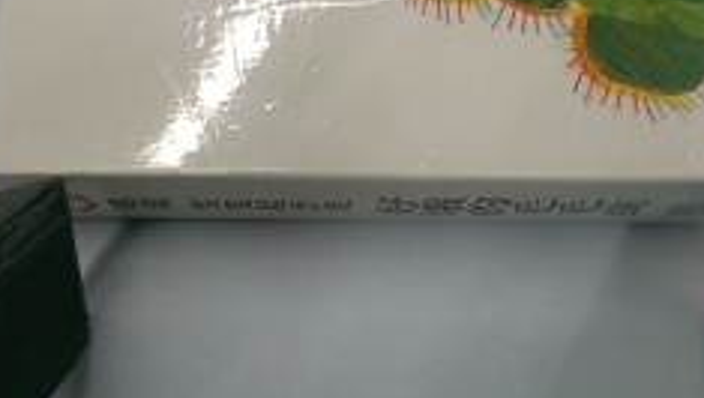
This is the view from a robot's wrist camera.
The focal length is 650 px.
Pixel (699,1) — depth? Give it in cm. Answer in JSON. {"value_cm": 9.6}
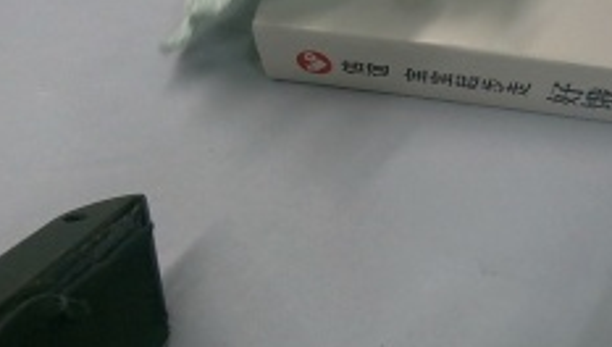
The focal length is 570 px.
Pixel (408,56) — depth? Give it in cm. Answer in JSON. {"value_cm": 10.4}
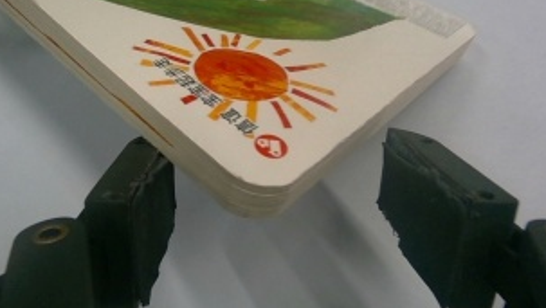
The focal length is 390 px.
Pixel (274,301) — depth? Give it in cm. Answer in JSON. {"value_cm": 11.5}
